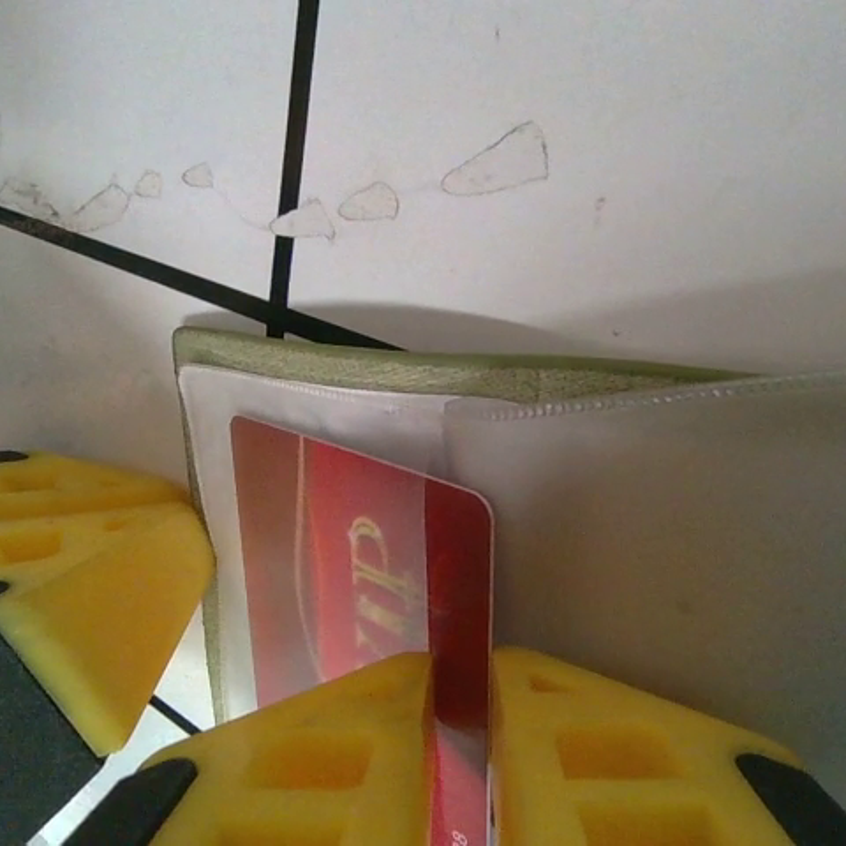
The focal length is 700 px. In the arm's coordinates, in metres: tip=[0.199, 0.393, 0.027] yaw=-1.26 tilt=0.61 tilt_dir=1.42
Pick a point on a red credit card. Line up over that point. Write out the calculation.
Red credit card: pixel (367, 554)
Where the gripper would land: (463, 682)
Offset right in the picture ≈ -0.017 m
Offset up in the picture ≈ 0.014 m
Picture right, in the arm's axes = (cos(yaw), sin(yaw)) = (cos(-1.26), sin(-1.26)) = (0.306, -0.952)
Picture up, in the arm's axes = (-sin(yaw), cos(yaw)) = (0.952, 0.306)
Move = offset right · picture right + offset up · picture up = -0.017 · (0.306, -0.952) + 0.014 · (0.952, 0.306) = (0.008, 0.020) m
New position = tip + move = (0.199, 0.393) + (0.008, 0.020) = (0.207, 0.413) m
Distance to move = √(0.008² + 0.020²) = 0.022 m
Lined up before moving (within 0.02 m)? 0.022 ≥ 0.02, so no
